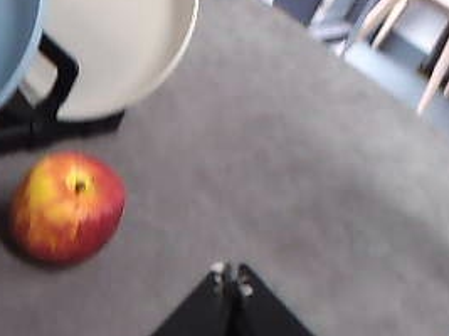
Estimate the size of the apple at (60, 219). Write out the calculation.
Real size: about 7.6 cm
Edge pixels: (41, 258), (93, 156)
Apparent size = sqrt((93 - 41)^2 + (258 - 156)^2) = 114 px
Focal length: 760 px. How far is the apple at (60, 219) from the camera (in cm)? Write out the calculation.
Depth = focal length * real size / apparent size = 760 * 7.6 / 114 = 50.7 cm
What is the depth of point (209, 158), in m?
0.724
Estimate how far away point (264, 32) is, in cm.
104.7
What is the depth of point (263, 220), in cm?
68.1
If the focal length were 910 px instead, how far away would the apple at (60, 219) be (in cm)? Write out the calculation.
Depth = focal length * real size / apparent size = 910 * 7.6 / 114 = 60.7 cm
